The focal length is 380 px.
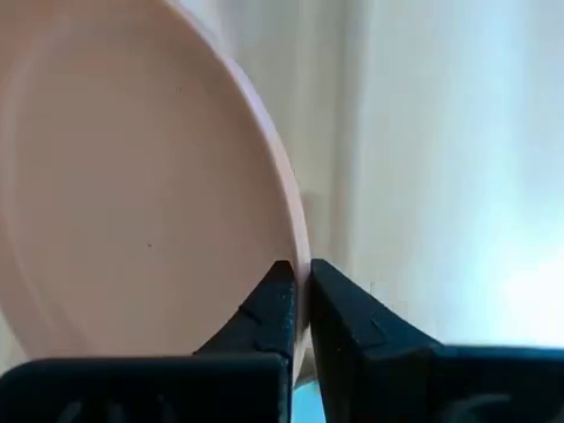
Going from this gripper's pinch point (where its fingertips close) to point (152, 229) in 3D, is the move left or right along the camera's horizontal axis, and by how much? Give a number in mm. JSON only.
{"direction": "left", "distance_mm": 55}

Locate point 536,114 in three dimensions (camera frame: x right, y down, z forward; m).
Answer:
(0.251, -0.096, 0.386)

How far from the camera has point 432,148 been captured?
368mm

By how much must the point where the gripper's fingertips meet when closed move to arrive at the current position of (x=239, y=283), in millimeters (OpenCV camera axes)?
(-19, 5, 17)

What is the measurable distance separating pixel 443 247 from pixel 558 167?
14.9 centimetres

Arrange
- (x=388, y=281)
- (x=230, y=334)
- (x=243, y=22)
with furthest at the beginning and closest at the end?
(x=388, y=281)
(x=243, y=22)
(x=230, y=334)

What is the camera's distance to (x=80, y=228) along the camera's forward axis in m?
0.158

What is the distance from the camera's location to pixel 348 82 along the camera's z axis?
345mm

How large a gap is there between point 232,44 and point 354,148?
0.139 meters

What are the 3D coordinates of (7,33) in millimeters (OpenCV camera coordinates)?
(-102, -66, 135)

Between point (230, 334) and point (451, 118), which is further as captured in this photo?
point (451, 118)

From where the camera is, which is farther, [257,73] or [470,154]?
[470,154]

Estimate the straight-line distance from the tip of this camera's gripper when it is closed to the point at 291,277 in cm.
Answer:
1.9

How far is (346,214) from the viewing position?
1.124 ft

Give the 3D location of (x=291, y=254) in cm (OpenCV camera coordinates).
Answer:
(0.3, 1.2, 11.1)

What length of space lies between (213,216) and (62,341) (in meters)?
0.103

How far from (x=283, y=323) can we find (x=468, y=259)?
35.8cm

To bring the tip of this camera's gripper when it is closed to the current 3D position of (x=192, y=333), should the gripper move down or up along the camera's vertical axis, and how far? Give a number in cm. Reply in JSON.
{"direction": "down", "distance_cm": 2.6}

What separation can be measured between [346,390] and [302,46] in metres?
0.318

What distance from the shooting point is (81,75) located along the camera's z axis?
0.138 metres

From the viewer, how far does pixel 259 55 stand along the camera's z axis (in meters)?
0.322

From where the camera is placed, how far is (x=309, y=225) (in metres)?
0.333

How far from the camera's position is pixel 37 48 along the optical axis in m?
0.139

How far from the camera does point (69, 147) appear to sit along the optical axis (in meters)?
0.151

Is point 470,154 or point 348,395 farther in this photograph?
point 470,154

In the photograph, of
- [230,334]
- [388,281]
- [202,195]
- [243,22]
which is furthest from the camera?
[388,281]

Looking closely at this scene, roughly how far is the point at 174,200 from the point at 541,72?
1.290 ft
